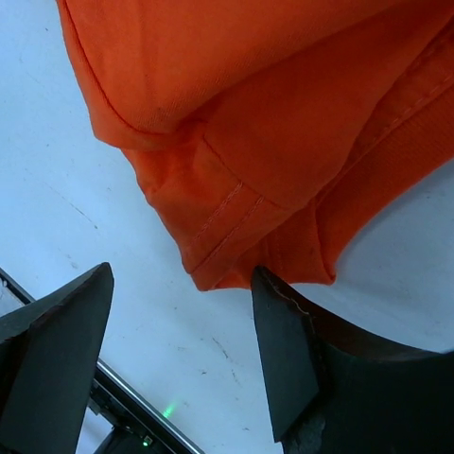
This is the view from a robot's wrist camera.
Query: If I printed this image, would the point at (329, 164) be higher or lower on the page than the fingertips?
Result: higher
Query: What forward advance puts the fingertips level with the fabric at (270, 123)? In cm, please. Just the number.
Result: 0.8
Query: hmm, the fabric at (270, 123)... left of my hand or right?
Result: right
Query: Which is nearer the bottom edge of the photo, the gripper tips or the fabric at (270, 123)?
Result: the gripper tips
